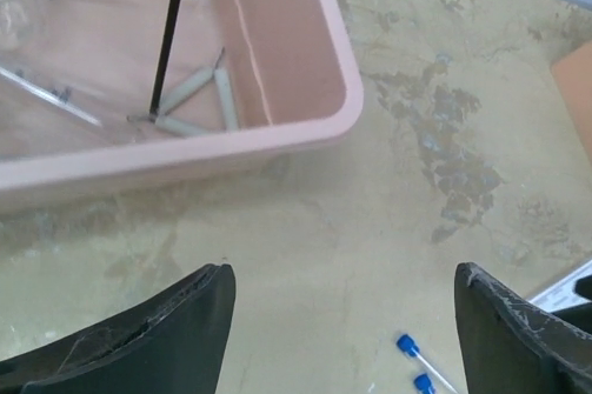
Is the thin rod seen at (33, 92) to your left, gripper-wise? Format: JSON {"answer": true}
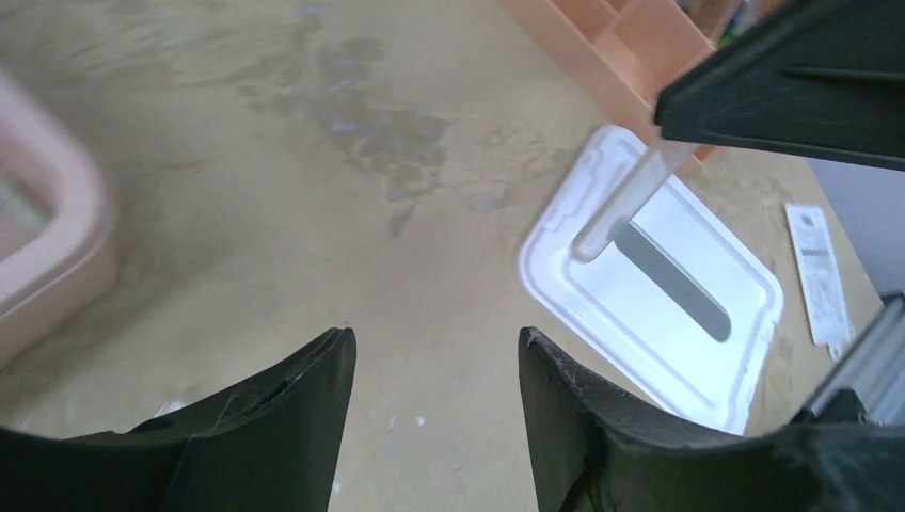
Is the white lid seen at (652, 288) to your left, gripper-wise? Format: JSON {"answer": false}
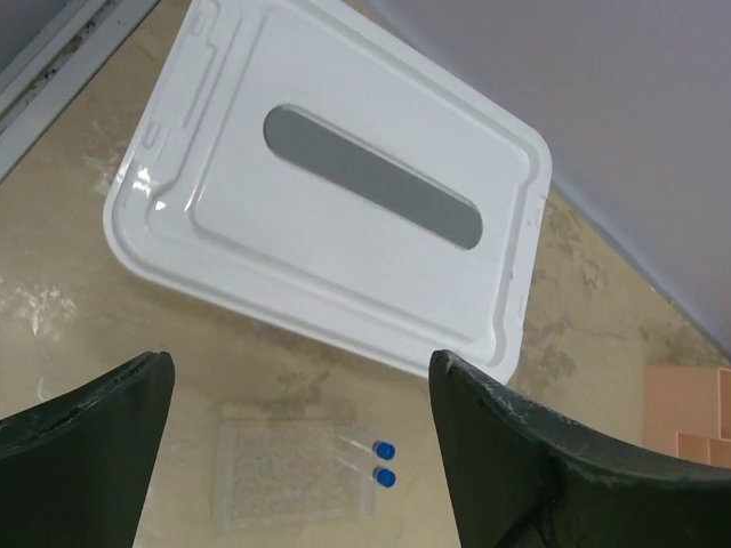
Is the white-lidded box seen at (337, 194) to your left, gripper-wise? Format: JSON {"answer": false}
